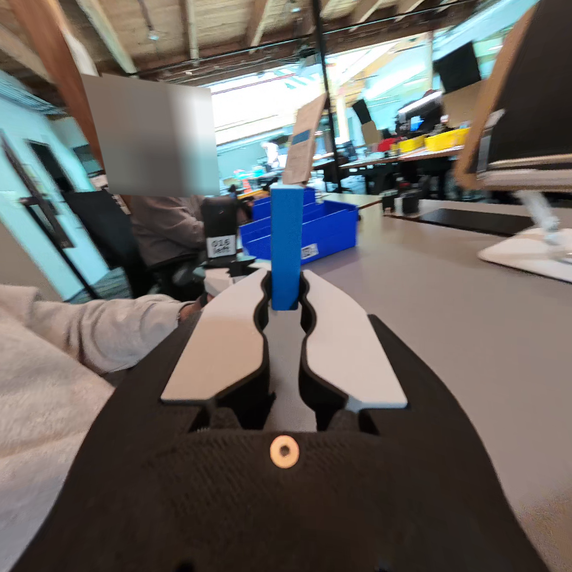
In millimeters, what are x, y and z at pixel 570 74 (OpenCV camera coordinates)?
(335, -250, 283)

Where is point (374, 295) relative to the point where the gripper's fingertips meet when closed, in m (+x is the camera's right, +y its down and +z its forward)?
(0.153, 0.023, 0.267)

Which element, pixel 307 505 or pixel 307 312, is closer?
pixel 307 505

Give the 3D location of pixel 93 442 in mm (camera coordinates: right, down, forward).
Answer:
(-44, 36, 55)

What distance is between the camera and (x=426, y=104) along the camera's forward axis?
1.868 meters

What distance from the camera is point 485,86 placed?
0.374 m

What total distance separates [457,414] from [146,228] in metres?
1.288

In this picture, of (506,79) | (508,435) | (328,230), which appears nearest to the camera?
(508,435)

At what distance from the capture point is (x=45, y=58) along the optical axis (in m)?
1.332

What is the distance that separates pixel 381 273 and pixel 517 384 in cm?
27.1

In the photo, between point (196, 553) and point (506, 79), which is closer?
point (196, 553)

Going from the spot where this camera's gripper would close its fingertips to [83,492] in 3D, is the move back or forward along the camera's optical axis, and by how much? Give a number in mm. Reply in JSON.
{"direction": "back", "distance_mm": 98}

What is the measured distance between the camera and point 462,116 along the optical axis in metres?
1.681

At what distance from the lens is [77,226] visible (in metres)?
4.192

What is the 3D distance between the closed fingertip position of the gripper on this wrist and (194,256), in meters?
1.108

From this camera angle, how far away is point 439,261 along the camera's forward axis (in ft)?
1.496

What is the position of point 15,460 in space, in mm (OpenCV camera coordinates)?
(-186, 120, 165)

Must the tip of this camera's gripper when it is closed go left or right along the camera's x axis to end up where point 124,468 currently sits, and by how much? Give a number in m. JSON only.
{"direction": "left", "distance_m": 0.034}

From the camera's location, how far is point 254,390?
0.071 metres

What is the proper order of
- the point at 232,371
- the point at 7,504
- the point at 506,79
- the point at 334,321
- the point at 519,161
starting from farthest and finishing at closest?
1. the point at 506,79
2. the point at 519,161
3. the point at 7,504
4. the point at 334,321
5. the point at 232,371

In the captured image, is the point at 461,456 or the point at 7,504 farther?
the point at 7,504

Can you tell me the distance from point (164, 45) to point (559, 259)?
6567 mm

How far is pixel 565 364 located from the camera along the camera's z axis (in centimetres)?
23.2

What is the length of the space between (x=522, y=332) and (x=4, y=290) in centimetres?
67.4

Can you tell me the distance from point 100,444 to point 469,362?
0.320 m

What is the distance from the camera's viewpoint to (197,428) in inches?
2.37

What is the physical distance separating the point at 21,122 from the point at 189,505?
6306 millimetres
